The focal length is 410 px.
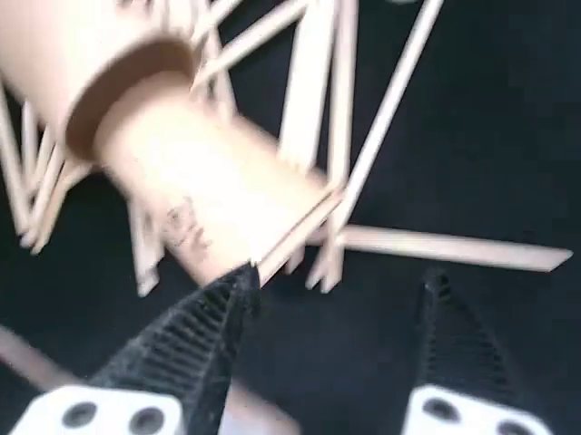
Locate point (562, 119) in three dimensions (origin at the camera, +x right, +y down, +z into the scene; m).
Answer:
(0.146, -0.049, 0.217)

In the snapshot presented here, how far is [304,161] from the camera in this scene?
21.4 centimetres

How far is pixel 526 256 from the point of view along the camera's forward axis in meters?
0.223

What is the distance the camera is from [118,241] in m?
0.221

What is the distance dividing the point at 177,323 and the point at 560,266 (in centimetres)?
21.4

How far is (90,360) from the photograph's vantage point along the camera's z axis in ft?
0.750

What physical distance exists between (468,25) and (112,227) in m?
0.213

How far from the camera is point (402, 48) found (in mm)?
210

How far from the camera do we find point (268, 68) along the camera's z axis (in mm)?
209

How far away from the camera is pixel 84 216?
0.719 ft

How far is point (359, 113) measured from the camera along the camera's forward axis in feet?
0.697

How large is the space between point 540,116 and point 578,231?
66 mm

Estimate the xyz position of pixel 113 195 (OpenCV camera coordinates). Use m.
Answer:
(-0.090, -0.009, 0.217)
